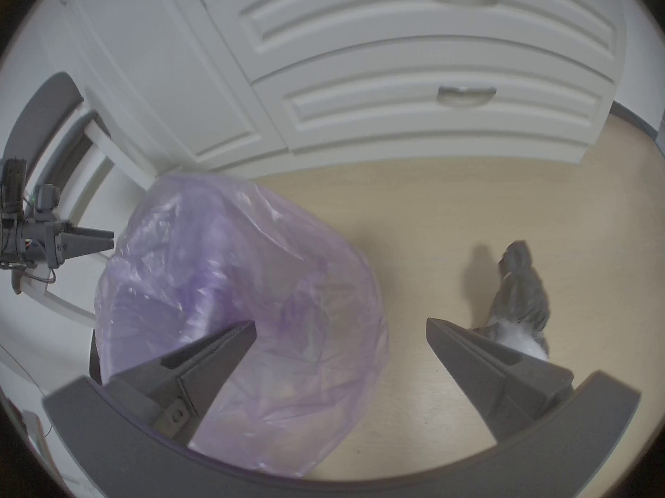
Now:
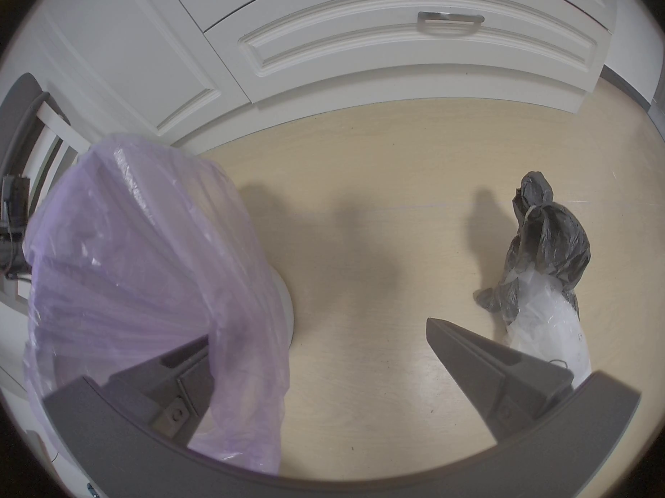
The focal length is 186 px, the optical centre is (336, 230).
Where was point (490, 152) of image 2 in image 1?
[491, 211]
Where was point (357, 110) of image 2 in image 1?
[380, 164]
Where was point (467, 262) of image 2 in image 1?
[461, 305]
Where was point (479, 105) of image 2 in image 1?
[486, 163]
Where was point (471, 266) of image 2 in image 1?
[464, 309]
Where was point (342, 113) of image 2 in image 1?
[366, 166]
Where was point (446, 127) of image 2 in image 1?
[455, 186]
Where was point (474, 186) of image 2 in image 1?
[474, 242]
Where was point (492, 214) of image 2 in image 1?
[486, 267]
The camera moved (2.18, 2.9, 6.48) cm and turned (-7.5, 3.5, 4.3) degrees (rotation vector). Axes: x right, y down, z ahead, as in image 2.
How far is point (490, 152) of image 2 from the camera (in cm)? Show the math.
In image 1: (491, 211)
Lens distortion: too large to triangulate
Estimated depth ≈ 23.5 cm
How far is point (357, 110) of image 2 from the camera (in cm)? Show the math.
In image 1: (380, 164)
Lens distortion: too large to triangulate
Estimated depth ≈ 35.2 cm
